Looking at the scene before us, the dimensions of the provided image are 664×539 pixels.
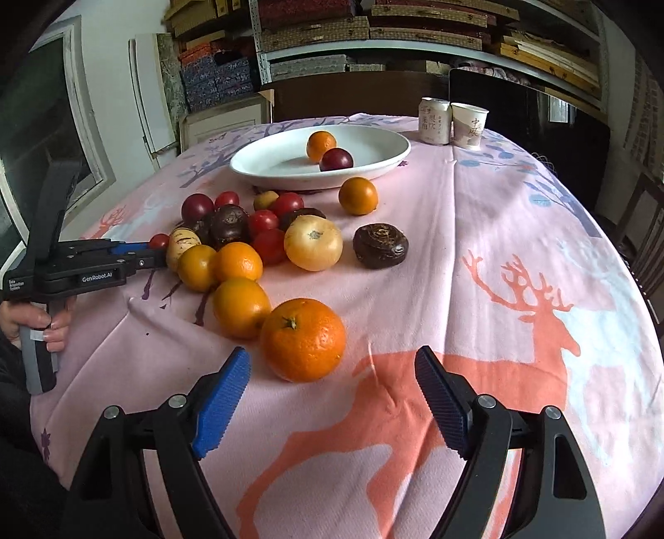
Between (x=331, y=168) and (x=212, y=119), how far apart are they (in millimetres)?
1349

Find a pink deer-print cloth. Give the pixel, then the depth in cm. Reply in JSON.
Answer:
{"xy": [518, 257], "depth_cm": 18.1}

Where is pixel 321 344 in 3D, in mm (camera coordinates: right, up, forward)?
(-6, -28, 115)

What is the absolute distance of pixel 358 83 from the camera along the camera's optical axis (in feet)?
3.040

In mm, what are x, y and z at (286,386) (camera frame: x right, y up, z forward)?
(-26, -56, 129)

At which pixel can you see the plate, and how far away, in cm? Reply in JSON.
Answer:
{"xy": [373, 149], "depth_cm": 36.0}

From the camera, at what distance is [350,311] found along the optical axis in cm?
16.3

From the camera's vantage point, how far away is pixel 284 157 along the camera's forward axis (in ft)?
1.220

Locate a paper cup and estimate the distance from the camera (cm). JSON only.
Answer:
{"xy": [469, 124], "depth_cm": 34.4}

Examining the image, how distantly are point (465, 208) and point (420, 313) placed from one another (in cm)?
15.1

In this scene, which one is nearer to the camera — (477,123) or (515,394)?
(515,394)

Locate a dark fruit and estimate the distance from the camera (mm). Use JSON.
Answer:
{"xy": [380, 245], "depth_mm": 180}

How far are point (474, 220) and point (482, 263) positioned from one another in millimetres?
63

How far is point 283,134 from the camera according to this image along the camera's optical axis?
39.8 cm

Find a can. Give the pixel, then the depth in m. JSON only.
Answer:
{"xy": [435, 120], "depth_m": 0.367}

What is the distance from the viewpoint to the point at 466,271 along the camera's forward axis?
176mm

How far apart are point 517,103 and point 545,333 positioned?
3.920 feet

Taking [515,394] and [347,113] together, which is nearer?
[515,394]

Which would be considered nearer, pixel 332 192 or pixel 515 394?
pixel 515 394

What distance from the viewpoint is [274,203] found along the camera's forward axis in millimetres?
236

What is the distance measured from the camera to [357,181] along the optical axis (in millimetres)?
227

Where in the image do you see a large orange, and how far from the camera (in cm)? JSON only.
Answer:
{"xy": [303, 339], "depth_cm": 11.3}

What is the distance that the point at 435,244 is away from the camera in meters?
0.199
